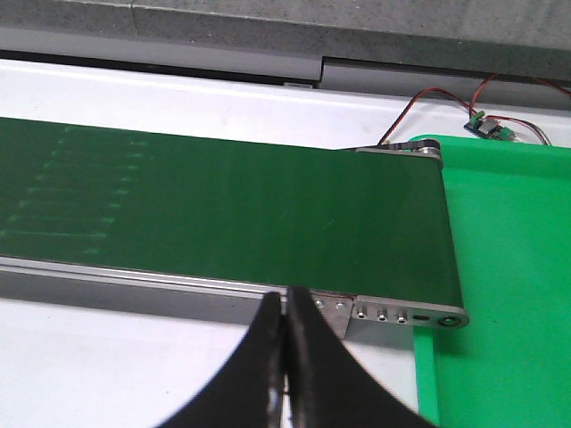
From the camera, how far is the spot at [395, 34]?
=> Roughly 0.487m from the viewpoint.
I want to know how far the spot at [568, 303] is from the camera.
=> Roughly 0.382m.
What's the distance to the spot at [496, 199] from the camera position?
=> Approximately 0.456m.
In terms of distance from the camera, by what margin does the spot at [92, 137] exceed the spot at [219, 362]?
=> 0.054m farther.
